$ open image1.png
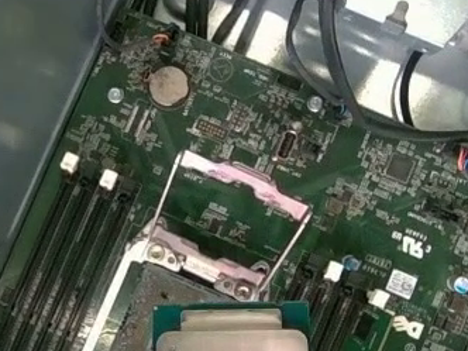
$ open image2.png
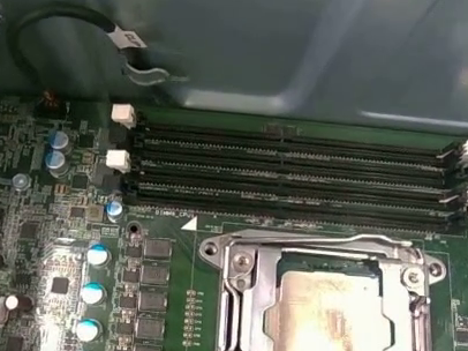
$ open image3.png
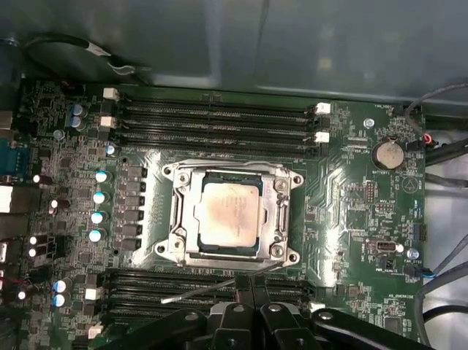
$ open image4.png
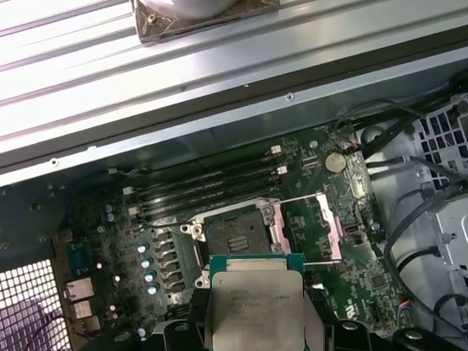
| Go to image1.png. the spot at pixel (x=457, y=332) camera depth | 11.1 inches |
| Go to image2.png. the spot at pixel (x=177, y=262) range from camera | 7.2 inches |
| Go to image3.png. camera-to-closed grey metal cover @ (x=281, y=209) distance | 8.0 inches |
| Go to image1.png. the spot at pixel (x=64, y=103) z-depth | 10.6 inches |
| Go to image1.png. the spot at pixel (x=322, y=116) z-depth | 11.2 inches |
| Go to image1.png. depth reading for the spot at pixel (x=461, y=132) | 10.9 inches |
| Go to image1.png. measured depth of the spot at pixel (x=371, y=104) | 11.8 inches |
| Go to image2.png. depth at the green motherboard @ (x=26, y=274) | 6.8 inches |
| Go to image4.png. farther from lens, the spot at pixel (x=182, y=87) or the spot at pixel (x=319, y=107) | the spot at pixel (x=182, y=87) |
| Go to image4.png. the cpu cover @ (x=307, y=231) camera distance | 12.9 inches |
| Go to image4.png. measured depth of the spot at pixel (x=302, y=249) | 12.9 inches |
